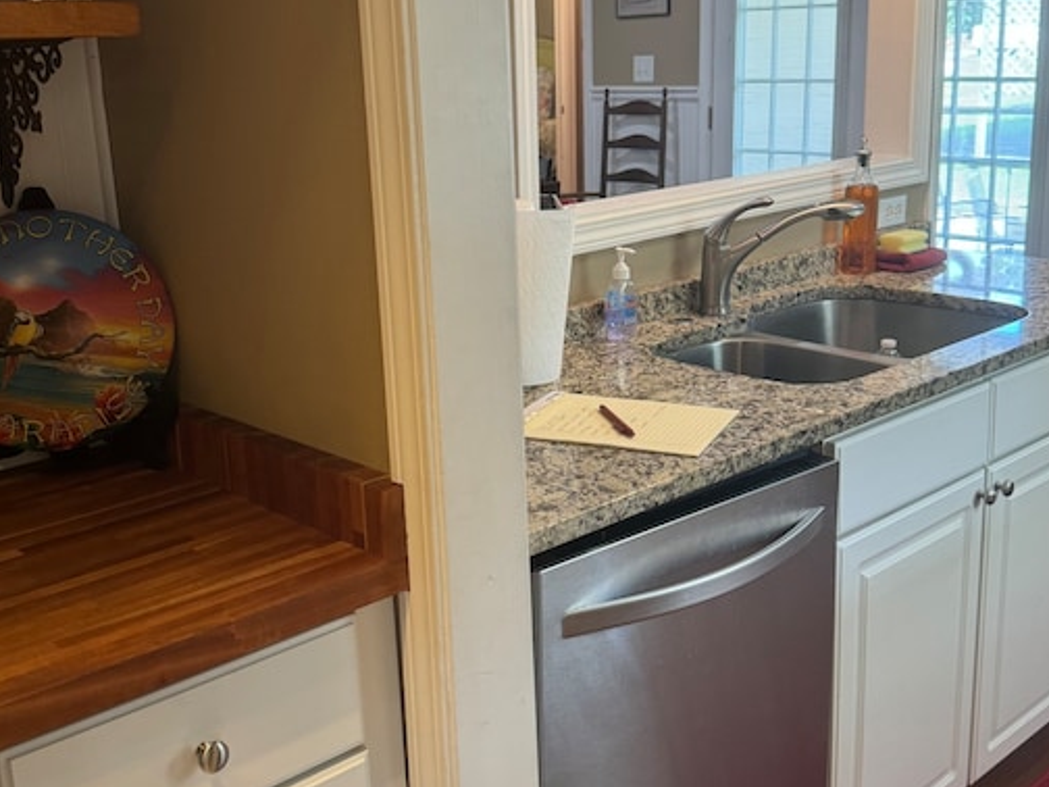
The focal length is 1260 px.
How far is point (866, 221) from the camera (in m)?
2.742
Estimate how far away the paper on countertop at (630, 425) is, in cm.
178.4
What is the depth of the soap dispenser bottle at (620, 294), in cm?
228.5
